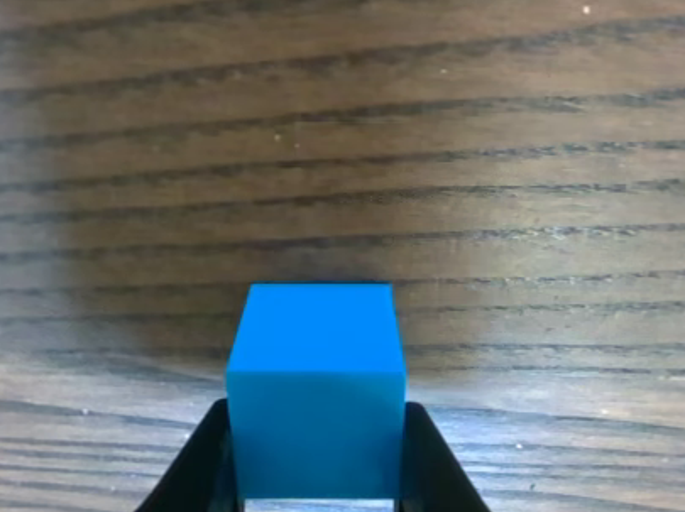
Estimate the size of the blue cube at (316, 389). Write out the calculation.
Real size ≈ 3.6 cm
Opposite edges: (316, 284), (316, 497)
Size in pixels = 497 - 284 = 213 px
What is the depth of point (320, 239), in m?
0.101
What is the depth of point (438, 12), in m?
0.087
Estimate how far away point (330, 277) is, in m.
0.104
